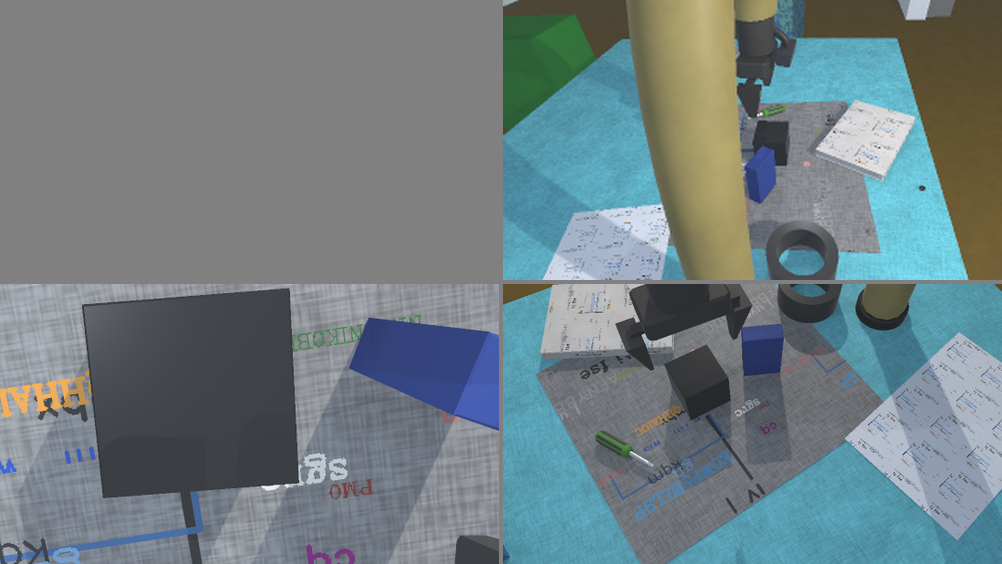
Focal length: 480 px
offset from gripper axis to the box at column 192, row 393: 2 millimetres to the right and 21 millimetres up.
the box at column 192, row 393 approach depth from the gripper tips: 75 millimetres.
